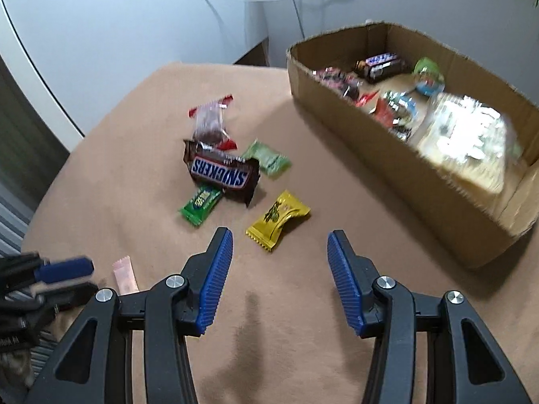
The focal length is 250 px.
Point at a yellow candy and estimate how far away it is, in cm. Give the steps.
Location: (278, 220)
Opposite edges: (257, 243), (298, 200)
Apparent size = √((298 − 257)² + (243 − 200)²) = 59 px
Real size ≈ 4.6 cm
Distance from the camera = focal length × real size ÷ apparent size = 250 × 4.6 ÷ 59 = 19.5 cm
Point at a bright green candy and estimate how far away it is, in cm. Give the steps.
Location: (200, 204)
Opposite edges: (186, 221), (216, 188)
Apparent size = √((216 − 186)² + (221 − 188)²) = 45 px
Real size ≈ 3.8 cm
Distance from the camera = focal length × real size ÷ apparent size = 250 × 3.8 ÷ 45 = 21.1 cm
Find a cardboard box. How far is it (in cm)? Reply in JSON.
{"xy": [436, 195], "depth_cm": 12.8}
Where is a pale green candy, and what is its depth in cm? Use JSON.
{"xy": [269, 158], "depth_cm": 22.4}
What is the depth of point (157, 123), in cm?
30.0
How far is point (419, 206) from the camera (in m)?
0.155
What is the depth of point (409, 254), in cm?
15.2
